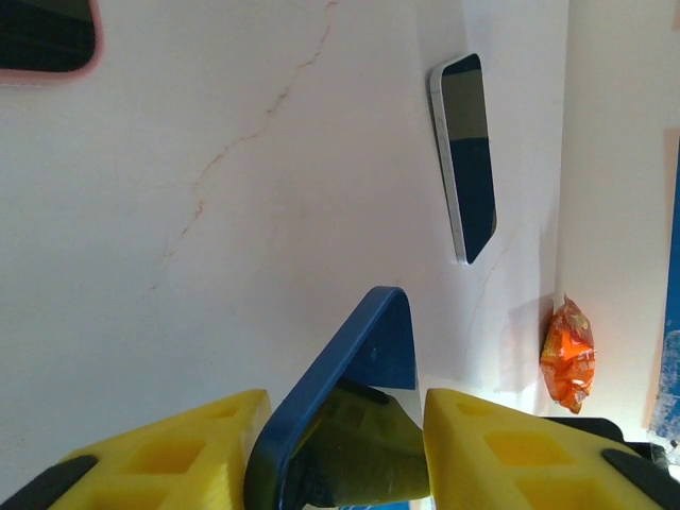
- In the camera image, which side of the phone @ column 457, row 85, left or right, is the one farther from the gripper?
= right
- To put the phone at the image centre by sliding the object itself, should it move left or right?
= left
